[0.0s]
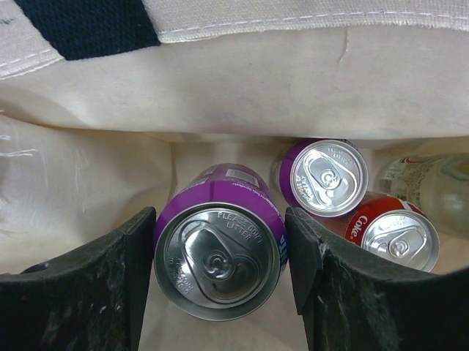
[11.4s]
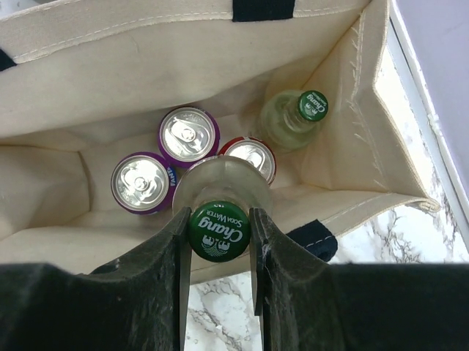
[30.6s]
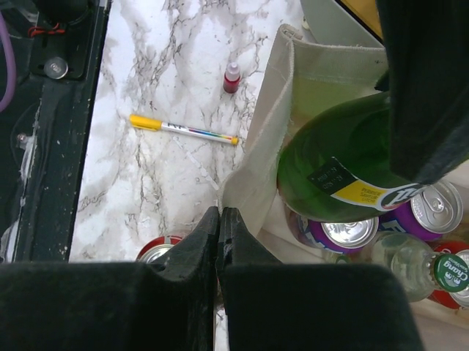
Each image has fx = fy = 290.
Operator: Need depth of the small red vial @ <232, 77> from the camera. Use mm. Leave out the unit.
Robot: 352
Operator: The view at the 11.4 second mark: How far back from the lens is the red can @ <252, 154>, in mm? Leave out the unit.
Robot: 289
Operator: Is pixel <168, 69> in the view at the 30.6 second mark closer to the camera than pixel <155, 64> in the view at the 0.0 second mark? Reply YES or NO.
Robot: NO
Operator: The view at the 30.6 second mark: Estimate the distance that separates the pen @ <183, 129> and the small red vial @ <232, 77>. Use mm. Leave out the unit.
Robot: 90
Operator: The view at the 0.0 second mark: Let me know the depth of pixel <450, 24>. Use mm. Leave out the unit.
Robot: 88
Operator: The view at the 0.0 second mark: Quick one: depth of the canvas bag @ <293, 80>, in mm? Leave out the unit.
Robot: 123
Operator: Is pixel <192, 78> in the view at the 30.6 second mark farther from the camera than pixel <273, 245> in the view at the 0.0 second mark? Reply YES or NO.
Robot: YES
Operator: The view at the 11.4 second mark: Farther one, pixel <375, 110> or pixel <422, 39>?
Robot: pixel <422, 39>
